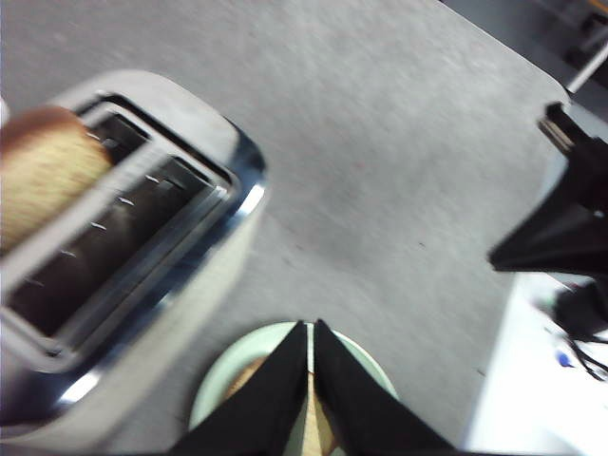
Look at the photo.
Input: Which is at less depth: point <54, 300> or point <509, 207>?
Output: point <54, 300>
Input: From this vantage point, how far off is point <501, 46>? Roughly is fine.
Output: 84cm
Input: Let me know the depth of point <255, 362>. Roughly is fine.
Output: 43cm
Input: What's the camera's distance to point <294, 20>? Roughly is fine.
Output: 71cm
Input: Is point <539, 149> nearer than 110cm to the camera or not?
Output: yes
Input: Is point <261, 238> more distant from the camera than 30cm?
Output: yes
